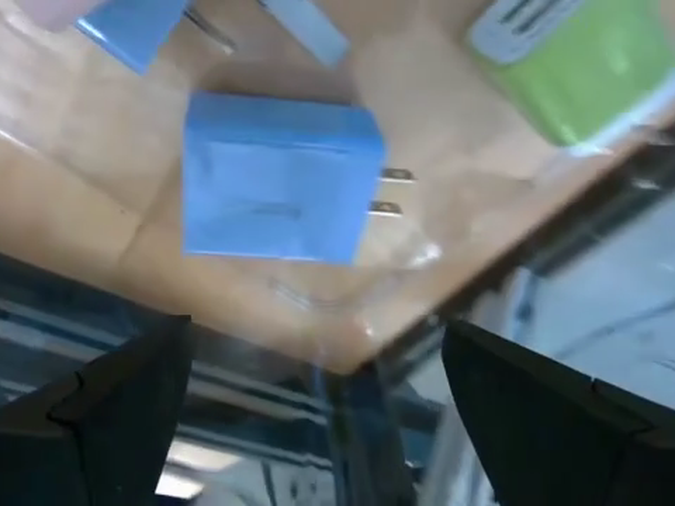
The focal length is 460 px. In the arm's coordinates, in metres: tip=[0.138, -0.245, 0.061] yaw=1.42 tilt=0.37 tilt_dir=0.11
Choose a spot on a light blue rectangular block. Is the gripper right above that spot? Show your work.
Light blue rectangular block: at (284, 156)
Where the gripper would land: (294, 234)
Error right in the image ≈ -0.004 m
Error up in the image ≈ 0.027 m
Image right, in the arm's axes = (cos(yaw), sin(yaw)) = (cos(1.42), sin(1.42)) = (0.150, 0.989)
Image up, in the arm's axes = (-sin(yaw), cos(yaw)) = (-0.989, 0.150)
Move = error right * image right + error up * image up = -0.004 * (0.150, 0.989) + 0.027 * (-0.989, 0.150) = (-0.027, 0.000) m
Target = tip + move = (0.138, -0.245) + (-0.027, 0.000) = (0.111, -0.245) m
Distance to move = sqrt((-0.027)^2 + 0.000^2) = 0.027 m
Lined up (within 0.02 m)? 0.027 >= 0.02, so no
